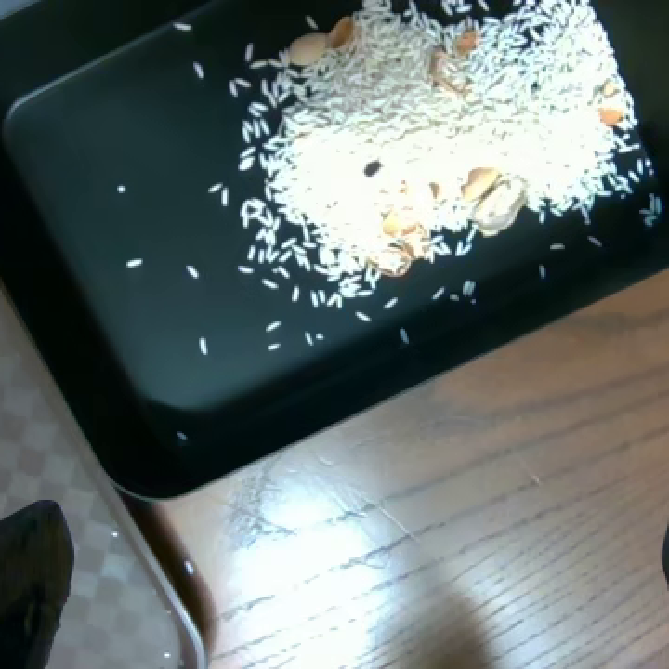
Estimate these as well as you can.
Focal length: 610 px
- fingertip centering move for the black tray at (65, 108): Left 125 millimetres and up 52 millimetres.
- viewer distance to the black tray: 256 millimetres.
